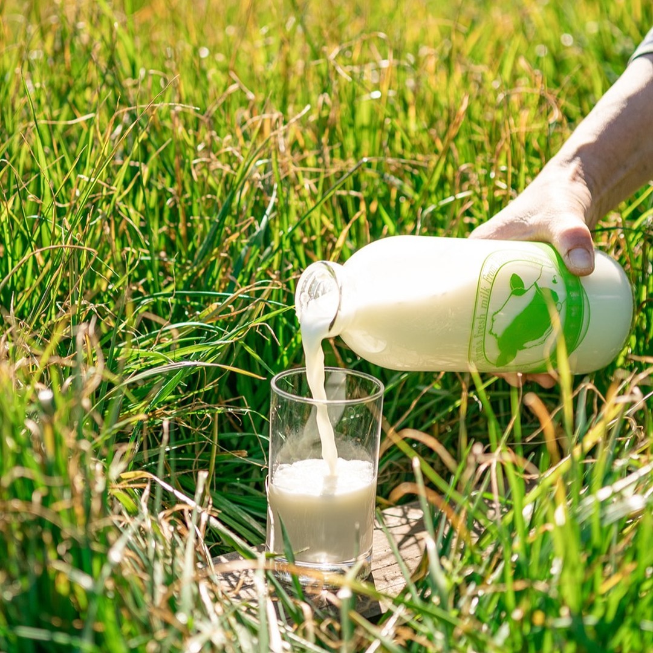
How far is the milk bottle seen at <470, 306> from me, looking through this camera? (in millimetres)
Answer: 917 mm
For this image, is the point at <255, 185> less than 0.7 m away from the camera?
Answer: nope
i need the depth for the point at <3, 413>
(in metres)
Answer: 0.726 m
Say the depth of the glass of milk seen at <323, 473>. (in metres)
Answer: 0.882 m
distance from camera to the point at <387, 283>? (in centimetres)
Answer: 90.9 cm
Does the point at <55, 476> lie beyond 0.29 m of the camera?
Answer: yep
